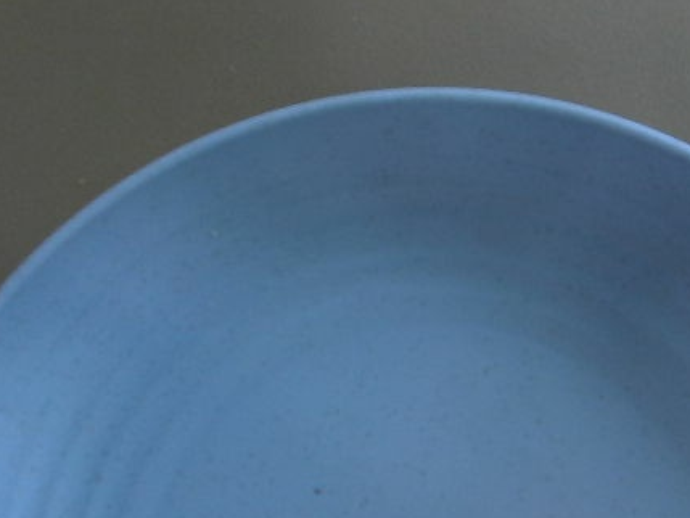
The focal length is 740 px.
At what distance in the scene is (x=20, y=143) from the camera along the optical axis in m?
0.194

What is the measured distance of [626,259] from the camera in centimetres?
15.7

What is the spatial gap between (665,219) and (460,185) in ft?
0.140

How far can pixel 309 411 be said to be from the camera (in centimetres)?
17.3

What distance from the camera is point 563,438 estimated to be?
16.4cm

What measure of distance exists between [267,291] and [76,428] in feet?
0.165

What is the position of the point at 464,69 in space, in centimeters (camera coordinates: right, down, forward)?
(2.9, -4.6, 18.2)

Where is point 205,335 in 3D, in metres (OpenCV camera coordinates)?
(-0.031, 0.017, 0.169)

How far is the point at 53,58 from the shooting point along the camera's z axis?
0.640ft

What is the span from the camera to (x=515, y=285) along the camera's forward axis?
6.54 inches

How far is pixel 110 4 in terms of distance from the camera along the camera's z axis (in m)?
0.195

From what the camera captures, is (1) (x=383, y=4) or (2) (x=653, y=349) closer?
(2) (x=653, y=349)

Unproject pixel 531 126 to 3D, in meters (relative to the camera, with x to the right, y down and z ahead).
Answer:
(0.037, -0.026, 0.147)

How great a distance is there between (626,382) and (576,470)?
0.91 inches

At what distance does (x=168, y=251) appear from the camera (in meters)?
0.158

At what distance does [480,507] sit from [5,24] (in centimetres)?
16.7

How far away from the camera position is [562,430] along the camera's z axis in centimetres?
16.4

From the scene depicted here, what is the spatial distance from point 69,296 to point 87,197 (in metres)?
0.043

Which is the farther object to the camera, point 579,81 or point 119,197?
point 579,81

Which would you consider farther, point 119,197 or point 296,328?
point 296,328

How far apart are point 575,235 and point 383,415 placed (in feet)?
0.195
